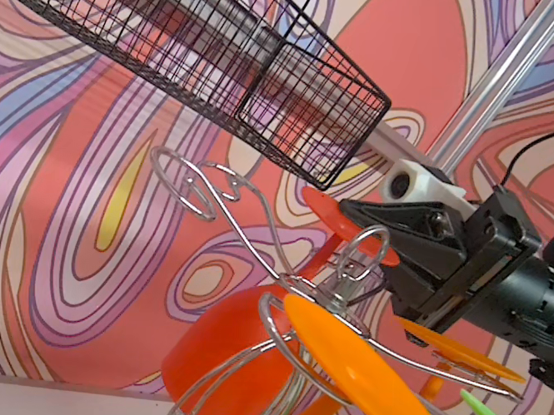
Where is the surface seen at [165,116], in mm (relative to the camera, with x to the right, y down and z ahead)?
(-127, -97, 647)

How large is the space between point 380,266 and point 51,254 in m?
0.36

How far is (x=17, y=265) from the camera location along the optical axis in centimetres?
58.5

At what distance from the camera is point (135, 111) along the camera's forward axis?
0.62 m

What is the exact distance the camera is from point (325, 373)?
0.692ft

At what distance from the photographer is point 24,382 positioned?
24.72 inches

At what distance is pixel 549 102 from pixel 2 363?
80.0cm

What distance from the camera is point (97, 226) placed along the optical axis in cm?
64.4

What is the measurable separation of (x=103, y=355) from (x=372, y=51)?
505 millimetres

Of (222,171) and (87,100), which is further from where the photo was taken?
(222,171)

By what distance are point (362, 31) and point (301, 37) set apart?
0.09m

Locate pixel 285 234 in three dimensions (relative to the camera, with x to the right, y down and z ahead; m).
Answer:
(0.004, 0.039, 0.877)

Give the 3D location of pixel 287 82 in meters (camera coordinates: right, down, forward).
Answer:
(0.003, -0.128, 0.691)

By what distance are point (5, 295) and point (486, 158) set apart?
707 mm

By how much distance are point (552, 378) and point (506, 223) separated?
134 millimetres

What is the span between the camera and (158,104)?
24.94 inches

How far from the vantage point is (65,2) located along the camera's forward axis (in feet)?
1.68

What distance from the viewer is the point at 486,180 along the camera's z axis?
3.118 ft

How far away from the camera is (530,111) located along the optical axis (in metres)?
0.95
